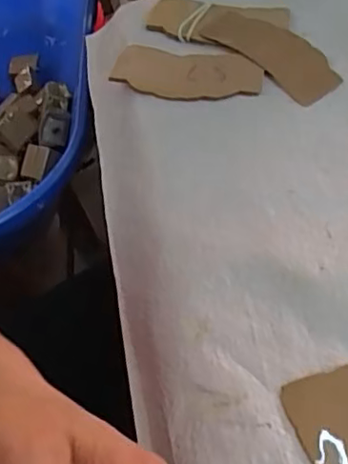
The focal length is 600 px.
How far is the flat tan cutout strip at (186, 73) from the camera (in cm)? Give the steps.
Edge pixels: (112, 69), (262, 81)
Actual span: about 11.0 cm
Span in pixels = sqrt((262 - 112)^2 + (81 - 69)^2) = 150 px
Distance from the camera = focal length * actual span / span in pixels = 600 * 11.0 / 150 = 44.0 cm
